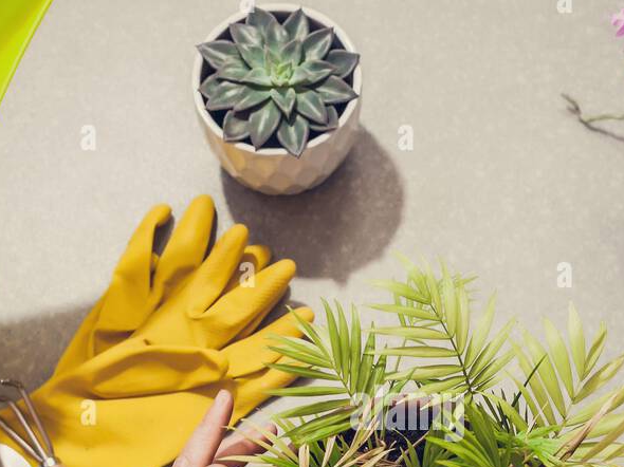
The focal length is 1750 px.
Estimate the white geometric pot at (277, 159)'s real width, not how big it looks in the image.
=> 100 mm
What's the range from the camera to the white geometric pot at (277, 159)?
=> 1070 mm
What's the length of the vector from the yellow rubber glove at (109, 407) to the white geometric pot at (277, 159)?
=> 192 mm
